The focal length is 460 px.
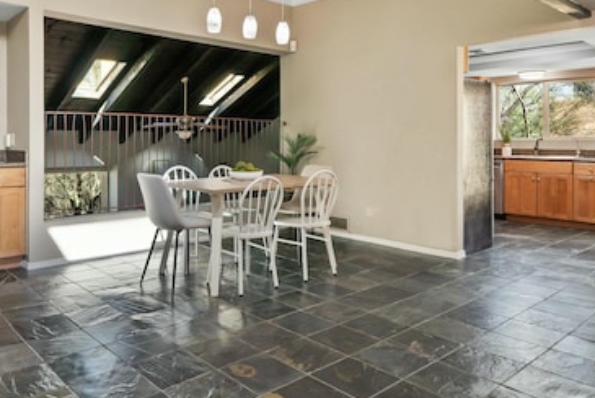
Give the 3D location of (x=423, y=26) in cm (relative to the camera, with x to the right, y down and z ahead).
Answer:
(130, -183, 489)

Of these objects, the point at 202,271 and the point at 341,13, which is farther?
the point at 341,13

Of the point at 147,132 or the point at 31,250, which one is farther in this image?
the point at 147,132

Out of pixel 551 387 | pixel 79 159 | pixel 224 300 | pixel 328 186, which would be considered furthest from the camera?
pixel 79 159

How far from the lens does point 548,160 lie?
6.94 metres

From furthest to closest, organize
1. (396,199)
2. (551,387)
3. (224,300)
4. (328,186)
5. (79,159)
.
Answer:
(79,159)
(396,199)
(328,186)
(224,300)
(551,387)

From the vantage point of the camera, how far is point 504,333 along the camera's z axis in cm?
316

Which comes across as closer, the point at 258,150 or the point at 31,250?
the point at 31,250

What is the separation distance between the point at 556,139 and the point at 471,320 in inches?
203

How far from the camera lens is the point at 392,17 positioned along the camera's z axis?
5102 millimetres

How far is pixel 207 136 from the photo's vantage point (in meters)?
7.82

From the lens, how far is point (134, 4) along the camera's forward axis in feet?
14.4

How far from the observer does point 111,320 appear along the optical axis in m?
3.04

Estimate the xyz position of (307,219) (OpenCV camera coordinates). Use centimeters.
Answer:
(6, 16, 420)

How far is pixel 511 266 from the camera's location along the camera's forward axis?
15.5 feet

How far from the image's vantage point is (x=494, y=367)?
8.83ft

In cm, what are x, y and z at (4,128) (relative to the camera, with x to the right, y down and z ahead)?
(-301, -72, 436)

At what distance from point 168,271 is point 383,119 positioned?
2.87 m

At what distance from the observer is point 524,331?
10.5 feet

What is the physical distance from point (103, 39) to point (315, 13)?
2.68 meters

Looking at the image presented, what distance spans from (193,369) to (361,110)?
12.6 ft

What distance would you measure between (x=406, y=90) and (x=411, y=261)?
1.81m

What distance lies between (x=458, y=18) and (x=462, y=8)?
10 cm
